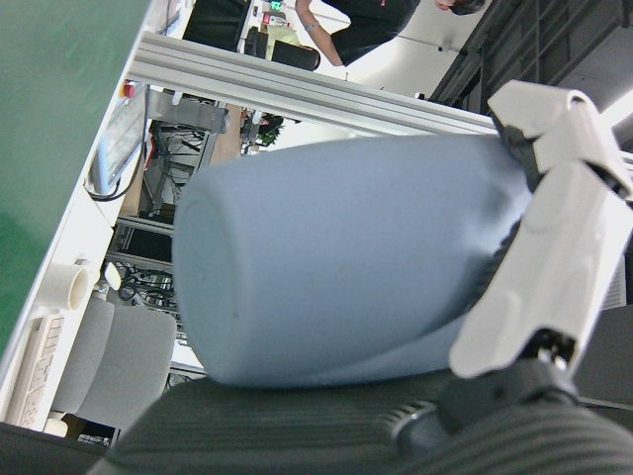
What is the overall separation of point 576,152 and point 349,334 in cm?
7.5

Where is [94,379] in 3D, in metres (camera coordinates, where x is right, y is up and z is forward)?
(-0.821, -0.510, 1.683)

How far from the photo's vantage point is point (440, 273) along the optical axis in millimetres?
138

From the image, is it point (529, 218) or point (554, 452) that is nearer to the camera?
point (554, 452)

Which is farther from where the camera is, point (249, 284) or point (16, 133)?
point (16, 133)

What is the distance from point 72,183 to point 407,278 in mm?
256

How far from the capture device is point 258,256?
0.423 ft

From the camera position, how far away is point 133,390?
170.8 cm

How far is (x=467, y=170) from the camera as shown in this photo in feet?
0.481

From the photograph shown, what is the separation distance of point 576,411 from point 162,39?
2.110 ft

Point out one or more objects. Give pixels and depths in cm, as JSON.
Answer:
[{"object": "cup", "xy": [337, 257], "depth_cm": 13.2}]

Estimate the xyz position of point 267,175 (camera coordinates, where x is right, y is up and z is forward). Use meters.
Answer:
(-0.015, 0.020, 0.141)

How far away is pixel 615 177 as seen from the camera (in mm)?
103

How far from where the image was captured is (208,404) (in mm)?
102

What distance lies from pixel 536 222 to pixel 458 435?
5.4 centimetres

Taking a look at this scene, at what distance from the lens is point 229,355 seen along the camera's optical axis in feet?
0.420

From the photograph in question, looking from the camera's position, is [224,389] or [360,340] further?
[360,340]

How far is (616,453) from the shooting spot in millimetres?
73
